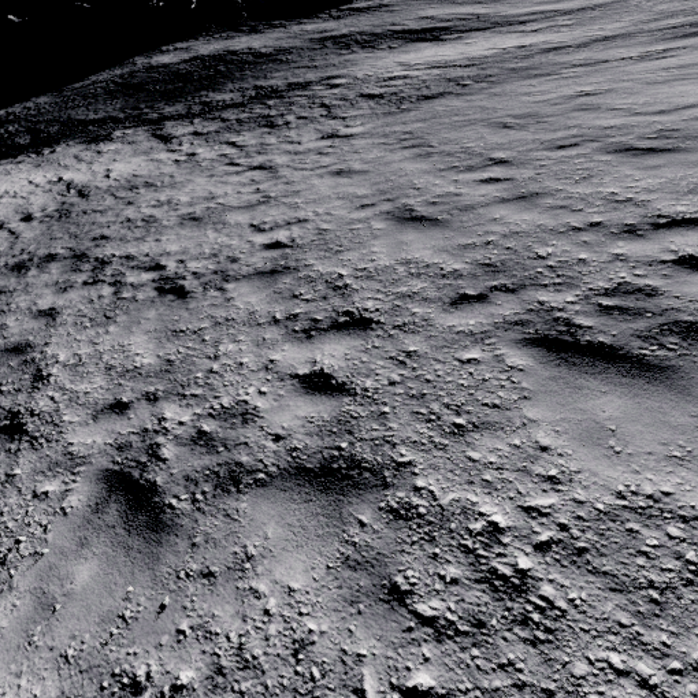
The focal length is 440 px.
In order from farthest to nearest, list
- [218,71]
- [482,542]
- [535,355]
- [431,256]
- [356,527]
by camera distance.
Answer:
1. [218,71]
2. [431,256]
3. [535,355]
4. [356,527]
5. [482,542]

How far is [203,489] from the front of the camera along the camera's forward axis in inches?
138

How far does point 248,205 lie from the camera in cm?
1013

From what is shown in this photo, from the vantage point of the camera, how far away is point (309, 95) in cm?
2271

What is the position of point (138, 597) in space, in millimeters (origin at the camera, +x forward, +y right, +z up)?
(2856, -1421, -1676)

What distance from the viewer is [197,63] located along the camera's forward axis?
3631 cm

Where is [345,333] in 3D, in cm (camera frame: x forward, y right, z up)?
(498, -5, 18)

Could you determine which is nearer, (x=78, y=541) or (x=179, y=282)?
(x=78, y=541)

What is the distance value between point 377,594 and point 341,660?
0.39 metres

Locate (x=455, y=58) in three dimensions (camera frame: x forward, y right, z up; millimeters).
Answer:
(23670, 5536, 15393)

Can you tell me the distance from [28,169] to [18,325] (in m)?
19.7

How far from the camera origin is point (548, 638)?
2.33 metres

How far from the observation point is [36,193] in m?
16.7

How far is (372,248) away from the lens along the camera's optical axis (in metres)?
6.74

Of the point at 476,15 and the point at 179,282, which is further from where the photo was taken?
the point at 476,15

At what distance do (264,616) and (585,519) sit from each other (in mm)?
2048

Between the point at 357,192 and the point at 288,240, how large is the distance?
2359 millimetres

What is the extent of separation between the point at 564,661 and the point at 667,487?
1.31 m

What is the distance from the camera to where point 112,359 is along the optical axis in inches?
217

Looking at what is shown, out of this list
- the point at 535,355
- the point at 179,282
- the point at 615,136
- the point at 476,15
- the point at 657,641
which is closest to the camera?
the point at 657,641

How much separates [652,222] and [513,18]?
37.9 meters

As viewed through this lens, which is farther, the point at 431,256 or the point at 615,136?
the point at 615,136

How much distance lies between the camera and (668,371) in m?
3.66
